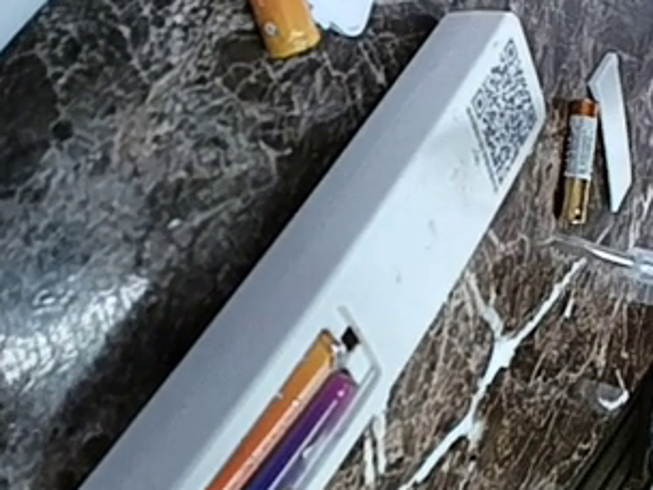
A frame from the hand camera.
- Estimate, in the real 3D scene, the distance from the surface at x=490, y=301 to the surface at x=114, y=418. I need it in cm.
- My estimate is 13.5 cm.
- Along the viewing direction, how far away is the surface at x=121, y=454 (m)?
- About 0.118 m.
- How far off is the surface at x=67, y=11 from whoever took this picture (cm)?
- Approximately 10.5 cm.
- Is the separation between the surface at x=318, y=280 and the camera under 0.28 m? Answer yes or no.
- yes
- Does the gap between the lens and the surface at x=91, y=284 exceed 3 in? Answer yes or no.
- yes
